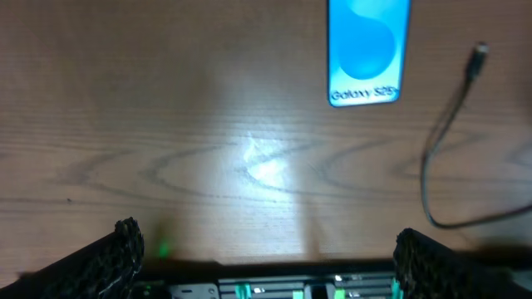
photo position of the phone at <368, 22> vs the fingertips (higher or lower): Higher.
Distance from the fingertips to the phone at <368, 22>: 236 mm.
